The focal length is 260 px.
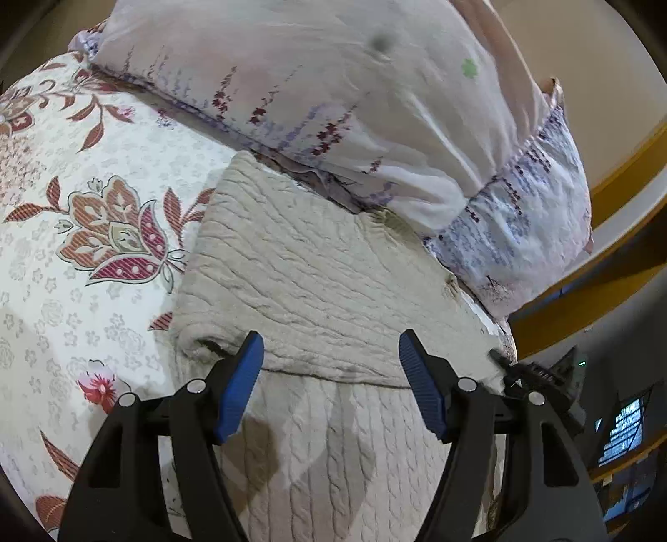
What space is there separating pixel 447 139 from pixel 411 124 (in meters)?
0.054

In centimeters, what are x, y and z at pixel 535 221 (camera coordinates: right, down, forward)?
(36.4, -9.3, 34.7)

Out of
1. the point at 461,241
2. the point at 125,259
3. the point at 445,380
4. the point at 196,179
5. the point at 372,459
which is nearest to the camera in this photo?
the point at 445,380

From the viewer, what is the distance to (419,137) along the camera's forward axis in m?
0.216

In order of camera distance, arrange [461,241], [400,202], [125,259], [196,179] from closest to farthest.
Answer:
[125,259] → [196,179] → [400,202] → [461,241]

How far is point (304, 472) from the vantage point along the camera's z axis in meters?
0.108

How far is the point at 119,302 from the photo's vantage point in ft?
0.315

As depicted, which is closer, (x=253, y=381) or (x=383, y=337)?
(x=253, y=381)

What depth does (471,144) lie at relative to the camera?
0.235m

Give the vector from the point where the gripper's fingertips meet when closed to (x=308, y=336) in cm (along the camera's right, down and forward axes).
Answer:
(-1.5, 0.6, 3.0)

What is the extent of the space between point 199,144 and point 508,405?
26.7 centimetres

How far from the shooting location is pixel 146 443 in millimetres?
50

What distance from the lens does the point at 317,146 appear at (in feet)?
0.705

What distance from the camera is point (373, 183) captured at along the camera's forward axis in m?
0.258

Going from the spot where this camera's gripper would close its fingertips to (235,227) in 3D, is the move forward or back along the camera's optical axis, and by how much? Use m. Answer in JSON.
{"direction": "forward", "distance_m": 0.024}

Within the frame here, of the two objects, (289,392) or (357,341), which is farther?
(357,341)

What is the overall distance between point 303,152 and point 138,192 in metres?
0.153

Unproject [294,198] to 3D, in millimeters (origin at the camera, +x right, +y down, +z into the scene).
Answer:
(-33, -66, 218)

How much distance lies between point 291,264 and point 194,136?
150 mm

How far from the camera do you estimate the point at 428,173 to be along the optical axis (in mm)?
257

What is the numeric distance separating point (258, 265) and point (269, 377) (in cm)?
6.9

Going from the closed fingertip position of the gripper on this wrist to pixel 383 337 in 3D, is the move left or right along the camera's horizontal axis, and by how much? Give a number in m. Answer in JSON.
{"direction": "right", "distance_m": 0.045}

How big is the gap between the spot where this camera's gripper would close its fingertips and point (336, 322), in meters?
0.054

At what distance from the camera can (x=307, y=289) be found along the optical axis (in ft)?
0.594

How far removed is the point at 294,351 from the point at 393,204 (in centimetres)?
20.1

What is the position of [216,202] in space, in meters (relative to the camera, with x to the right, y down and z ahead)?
(-0.075, -0.046, 0.150)

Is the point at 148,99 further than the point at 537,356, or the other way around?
the point at 537,356
